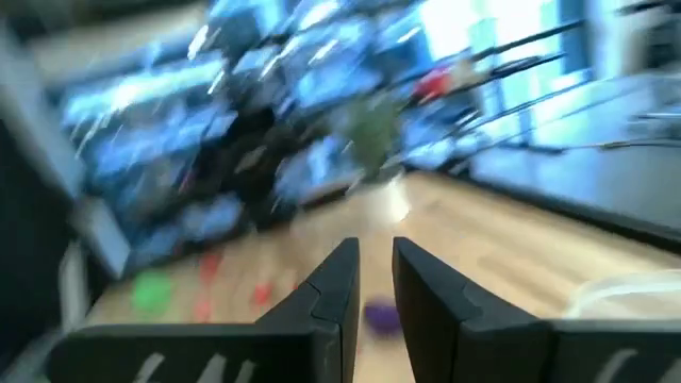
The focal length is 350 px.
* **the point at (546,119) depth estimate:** 412.5 cm
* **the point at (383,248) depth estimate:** 55.2 cm
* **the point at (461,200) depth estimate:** 64.0 cm
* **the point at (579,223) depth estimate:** 45.9 cm
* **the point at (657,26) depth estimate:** 325.2 cm
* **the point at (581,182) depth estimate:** 264.3 cm
